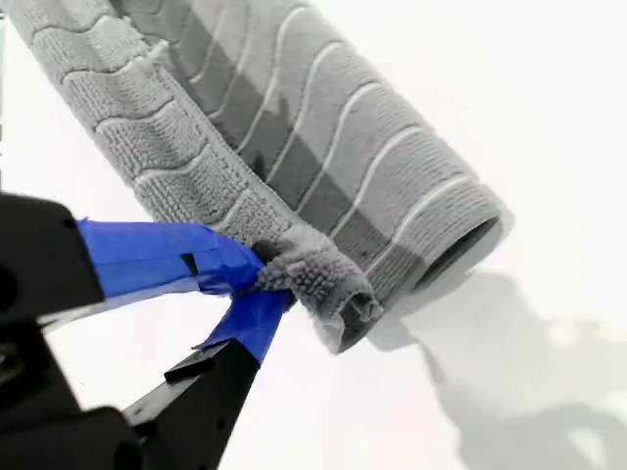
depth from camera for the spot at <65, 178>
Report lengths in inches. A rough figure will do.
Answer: 16 in.
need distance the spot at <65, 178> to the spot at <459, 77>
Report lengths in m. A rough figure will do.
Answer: 0.38 m.
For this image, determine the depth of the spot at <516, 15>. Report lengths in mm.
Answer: 153 mm.
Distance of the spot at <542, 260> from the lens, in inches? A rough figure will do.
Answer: 6 in.
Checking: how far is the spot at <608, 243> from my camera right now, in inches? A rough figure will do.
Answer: 6 in.
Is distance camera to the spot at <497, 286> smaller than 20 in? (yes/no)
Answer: Yes.
